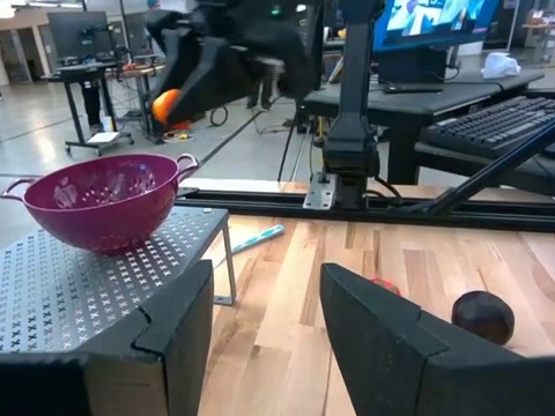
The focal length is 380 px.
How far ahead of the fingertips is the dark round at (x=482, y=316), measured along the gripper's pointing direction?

22.5 centimetres along the approach axis.

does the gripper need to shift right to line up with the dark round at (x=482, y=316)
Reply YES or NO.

YES

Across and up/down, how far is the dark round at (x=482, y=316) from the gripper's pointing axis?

Move 24.5 centimetres right and 17.5 centimetres down.

